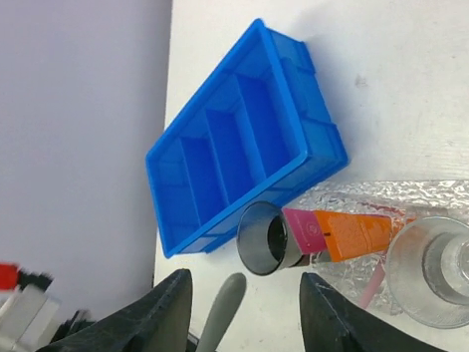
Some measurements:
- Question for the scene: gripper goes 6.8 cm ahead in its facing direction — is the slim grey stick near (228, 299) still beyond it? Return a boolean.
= false
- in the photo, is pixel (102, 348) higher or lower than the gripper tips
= lower
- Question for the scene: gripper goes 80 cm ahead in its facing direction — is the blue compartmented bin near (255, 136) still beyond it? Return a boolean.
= false
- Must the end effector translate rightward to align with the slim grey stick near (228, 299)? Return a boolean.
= false
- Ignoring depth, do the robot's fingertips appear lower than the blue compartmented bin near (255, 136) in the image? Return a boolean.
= true
